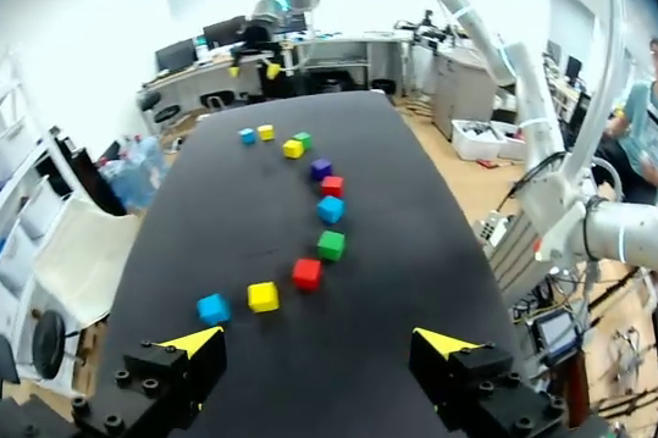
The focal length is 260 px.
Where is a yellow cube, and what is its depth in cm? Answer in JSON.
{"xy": [263, 297], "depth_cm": 33.4}
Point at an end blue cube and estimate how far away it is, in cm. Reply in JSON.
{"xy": [214, 308], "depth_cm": 32.9}
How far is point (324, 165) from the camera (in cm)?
50.2
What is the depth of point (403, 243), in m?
0.401
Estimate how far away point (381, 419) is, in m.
0.243
